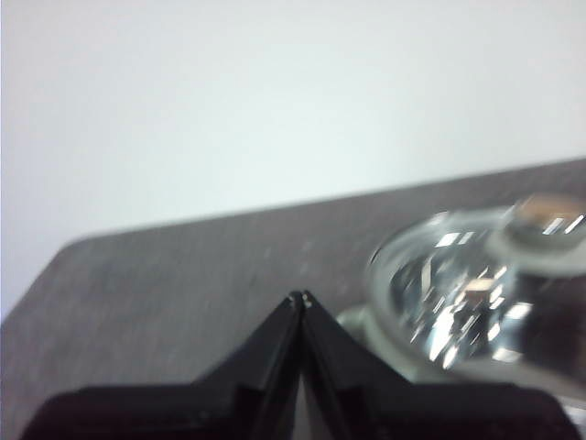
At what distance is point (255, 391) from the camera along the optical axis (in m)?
0.069

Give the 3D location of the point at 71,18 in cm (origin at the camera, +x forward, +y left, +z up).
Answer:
(66.8, 36.5, 32.3)

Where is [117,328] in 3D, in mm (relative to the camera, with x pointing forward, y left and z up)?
(544, 237, -141)

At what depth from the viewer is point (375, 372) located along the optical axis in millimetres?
82

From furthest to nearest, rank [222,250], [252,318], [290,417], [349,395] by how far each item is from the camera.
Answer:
[222,250] > [252,318] > [290,417] > [349,395]

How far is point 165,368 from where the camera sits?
466 mm

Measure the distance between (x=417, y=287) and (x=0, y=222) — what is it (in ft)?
2.596

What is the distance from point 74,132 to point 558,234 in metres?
0.757

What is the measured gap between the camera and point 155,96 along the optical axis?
0.739m

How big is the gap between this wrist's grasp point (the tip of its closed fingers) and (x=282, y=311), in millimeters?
20

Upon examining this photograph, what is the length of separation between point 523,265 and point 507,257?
0.037 ft

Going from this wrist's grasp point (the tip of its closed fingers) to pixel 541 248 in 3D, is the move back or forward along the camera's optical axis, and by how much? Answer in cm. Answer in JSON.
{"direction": "forward", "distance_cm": 13.3}

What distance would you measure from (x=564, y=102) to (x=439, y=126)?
26.9 centimetres

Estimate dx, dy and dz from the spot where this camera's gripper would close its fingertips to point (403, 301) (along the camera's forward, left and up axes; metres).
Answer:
(0.209, -0.085, -0.039)

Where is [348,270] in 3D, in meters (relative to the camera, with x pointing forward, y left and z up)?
(0.606, -0.071, -0.073)

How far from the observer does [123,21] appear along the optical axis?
2.234ft

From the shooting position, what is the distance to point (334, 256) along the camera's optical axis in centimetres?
65.0

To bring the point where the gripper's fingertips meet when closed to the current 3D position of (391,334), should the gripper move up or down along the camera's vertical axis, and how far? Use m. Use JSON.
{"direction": "down", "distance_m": 0.046}

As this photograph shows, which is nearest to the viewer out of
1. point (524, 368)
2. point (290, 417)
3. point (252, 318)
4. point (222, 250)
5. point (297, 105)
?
point (290, 417)

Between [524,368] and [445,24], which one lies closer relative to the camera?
[524,368]

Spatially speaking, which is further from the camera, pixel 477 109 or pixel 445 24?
pixel 477 109

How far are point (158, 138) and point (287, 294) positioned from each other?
40.3 centimetres

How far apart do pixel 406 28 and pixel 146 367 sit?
0.687 metres

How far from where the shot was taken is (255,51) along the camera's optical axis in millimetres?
734

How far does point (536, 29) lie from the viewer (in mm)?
782

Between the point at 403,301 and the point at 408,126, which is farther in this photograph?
the point at 408,126

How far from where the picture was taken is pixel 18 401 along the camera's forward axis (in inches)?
17.41
